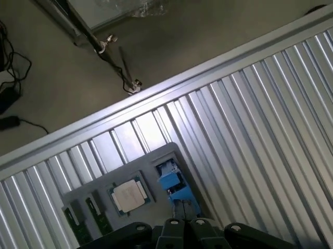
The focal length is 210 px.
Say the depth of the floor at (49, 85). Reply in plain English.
Maybe 122.2 centimeters.
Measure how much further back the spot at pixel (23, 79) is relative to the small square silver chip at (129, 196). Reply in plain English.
By about 91.8 centimeters.
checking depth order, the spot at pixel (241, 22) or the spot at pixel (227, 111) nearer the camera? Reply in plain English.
It looks like the spot at pixel (227, 111) is nearer.
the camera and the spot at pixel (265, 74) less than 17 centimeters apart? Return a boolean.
false
